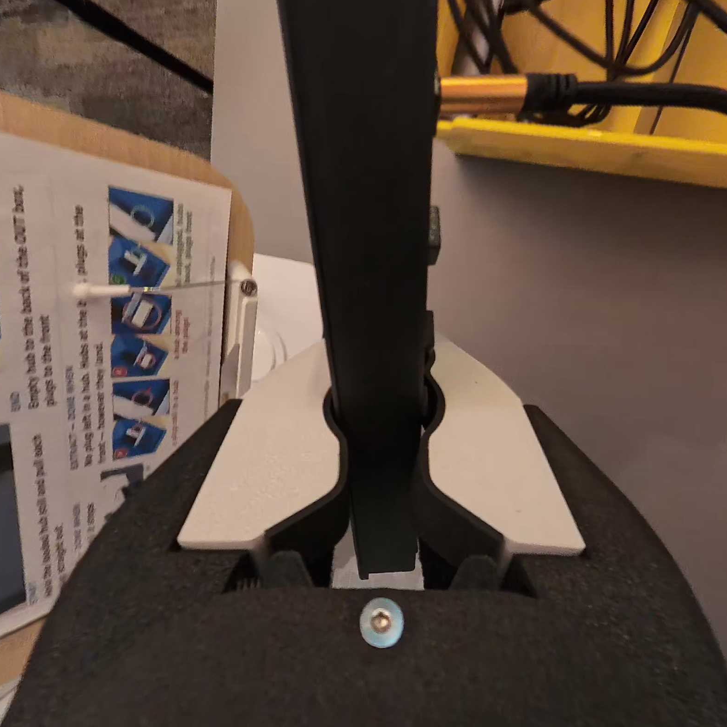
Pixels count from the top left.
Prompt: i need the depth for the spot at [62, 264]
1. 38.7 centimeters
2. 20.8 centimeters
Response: 2

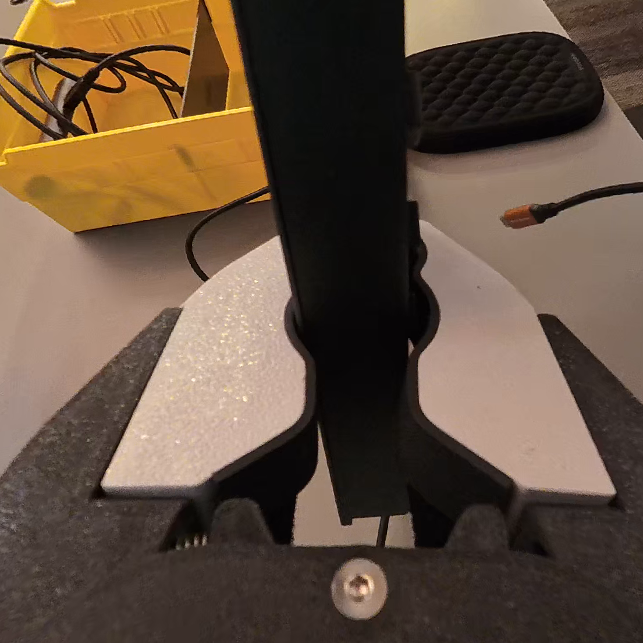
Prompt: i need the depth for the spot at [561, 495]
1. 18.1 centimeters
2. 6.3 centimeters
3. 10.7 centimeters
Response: 2

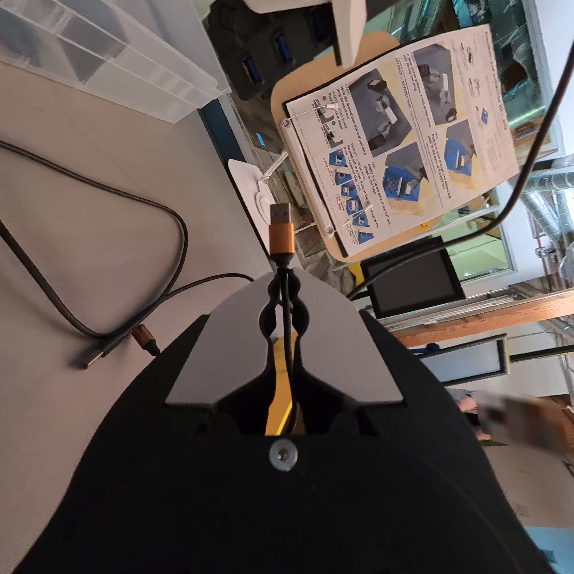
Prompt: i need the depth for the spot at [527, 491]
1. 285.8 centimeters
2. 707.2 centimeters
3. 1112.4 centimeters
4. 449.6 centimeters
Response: 4

